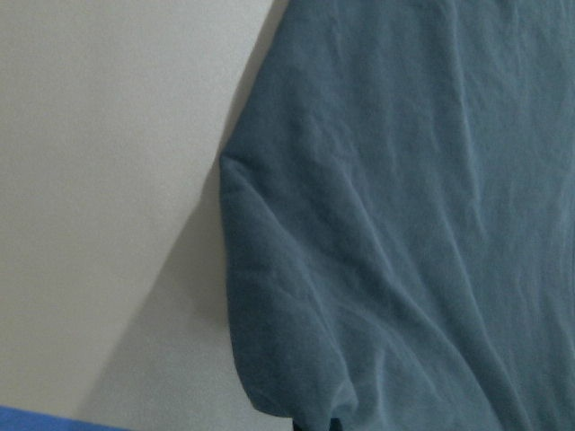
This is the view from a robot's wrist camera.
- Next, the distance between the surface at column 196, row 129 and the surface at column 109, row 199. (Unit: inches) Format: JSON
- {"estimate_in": 1.9}
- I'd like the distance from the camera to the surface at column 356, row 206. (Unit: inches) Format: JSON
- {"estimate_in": 8.5}
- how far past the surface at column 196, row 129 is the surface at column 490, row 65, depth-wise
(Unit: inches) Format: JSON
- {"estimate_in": 4.2}
